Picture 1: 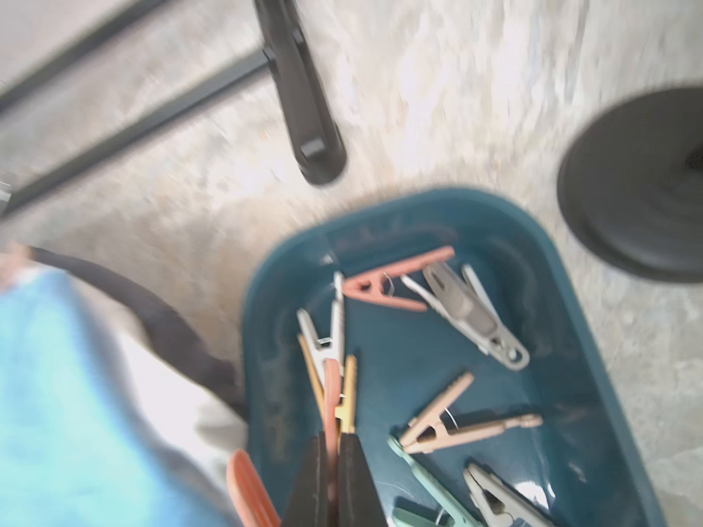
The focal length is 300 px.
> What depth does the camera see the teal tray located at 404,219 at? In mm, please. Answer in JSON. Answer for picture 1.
{"value_mm": 172}
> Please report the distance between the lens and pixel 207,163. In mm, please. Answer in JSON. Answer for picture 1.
{"value_mm": 285}
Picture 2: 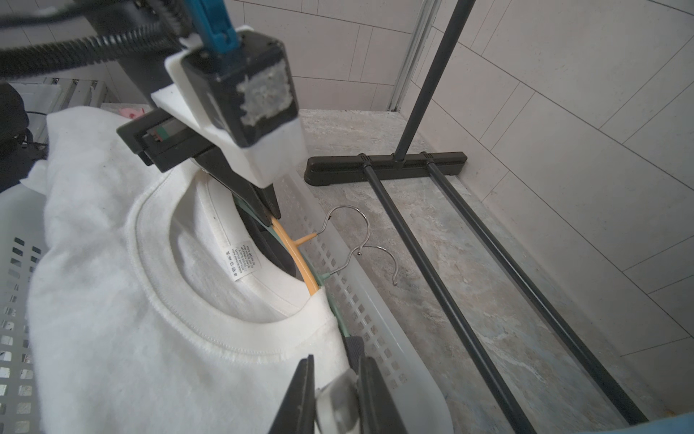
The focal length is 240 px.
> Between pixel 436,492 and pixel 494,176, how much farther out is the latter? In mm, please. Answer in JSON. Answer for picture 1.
{"value_mm": 46}
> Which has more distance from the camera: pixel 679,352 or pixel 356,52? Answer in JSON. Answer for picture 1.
{"value": "pixel 356,52"}
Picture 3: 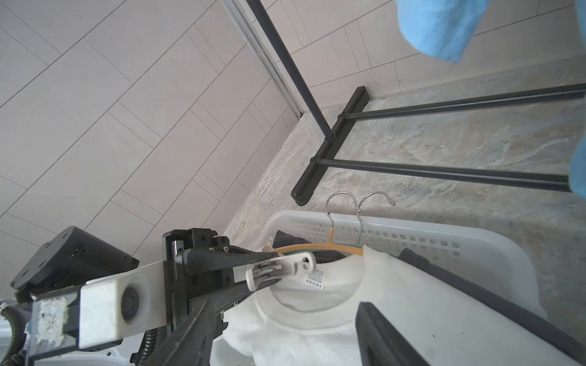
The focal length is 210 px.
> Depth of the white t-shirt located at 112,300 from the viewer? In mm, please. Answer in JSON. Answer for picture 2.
{"value_mm": 148}
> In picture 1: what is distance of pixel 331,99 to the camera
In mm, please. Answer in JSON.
{"value_mm": 267}
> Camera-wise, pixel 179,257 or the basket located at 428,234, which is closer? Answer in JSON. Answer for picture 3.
{"value": "pixel 179,257"}
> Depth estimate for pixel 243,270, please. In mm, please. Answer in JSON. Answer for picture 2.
{"value_mm": 197}
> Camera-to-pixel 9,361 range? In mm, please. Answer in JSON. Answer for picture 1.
{"value_mm": 111}
